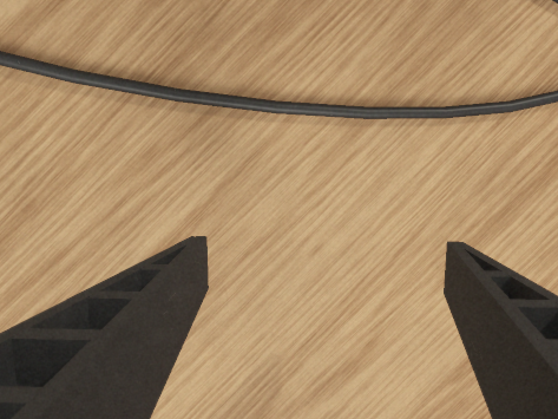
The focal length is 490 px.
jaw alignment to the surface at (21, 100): left by 110 mm; up by 47 mm
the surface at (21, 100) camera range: 176 mm
